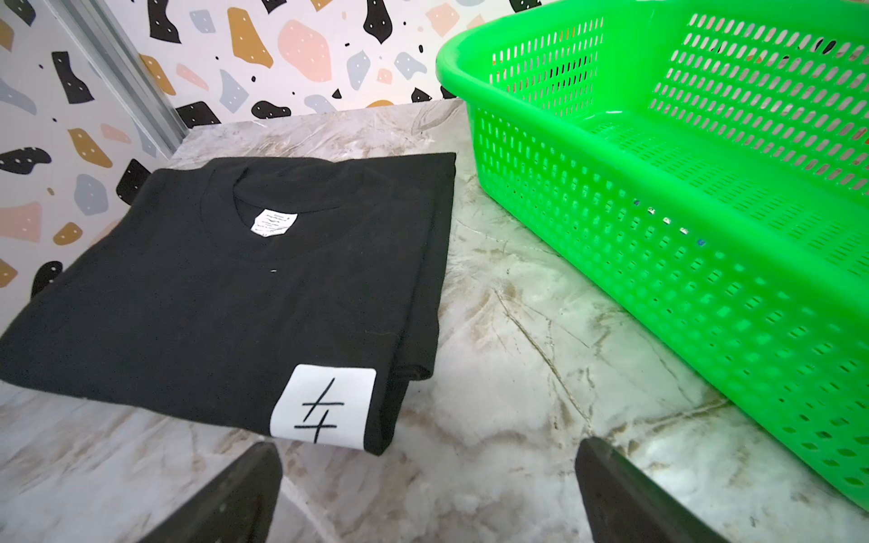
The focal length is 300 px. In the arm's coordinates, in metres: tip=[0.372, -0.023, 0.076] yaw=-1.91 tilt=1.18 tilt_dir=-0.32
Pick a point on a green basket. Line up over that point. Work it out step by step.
Green basket: at (668, 125)
Where the gripper would land: (438, 486)
Gap right in the image ≈ 0.228 m
Gap up in the image ≈ 0.268 m
Image right, in the arm's axes = (cos(yaw), sin(yaw)) = (cos(-1.91), sin(-1.91)) = (-0.333, -0.943)
Image up, in the arm's axes = (-sin(yaw), cos(yaw)) = (0.943, -0.333)
Move = gap right * image right + gap up * image up = 0.228 * (-0.333, -0.943) + 0.268 * (0.943, -0.333) = (0.177, -0.304) m
New position = tip + move = (0.372, -0.023) + (0.177, -0.304) = (0.549, -0.327) m
Distance to move = sqrt(0.177^2 + (-0.304)^2) = 0.352 m
Lined up to begin with (within 0.02 m)? 0.352 >= 0.02, so no
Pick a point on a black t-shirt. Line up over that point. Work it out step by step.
Black t-shirt: at (264, 331)
Where the gripper would land: (438, 486)
Gap right in the image ≈ -0.104 m
Gap up in the image ≈ 0.076 m
Image right, in the arm's axes = (cos(yaw), sin(yaw)) = (cos(-1.91), sin(-1.91)) = (-0.333, -0.943)
Image up, in the arm's axes = (-sin(yaw), cos(yaw)) = (0.943, -0.333)
Move = gap right * image right + gap up * image up = -0.104 * (-0.333, -0.943) + 0.076 * (0.943, -0.333) = (0.106, 0.073) m
New position = tip + move = (0.372, -0.023) + (0.106, 0.073) = (0.478, 0.050) m
Distance to move = sqrt(0.106^2 + 0.073^2) = 0.129 m
Lined up to begin with (within 0.02 m)? 0.129 >= 0.02, so no
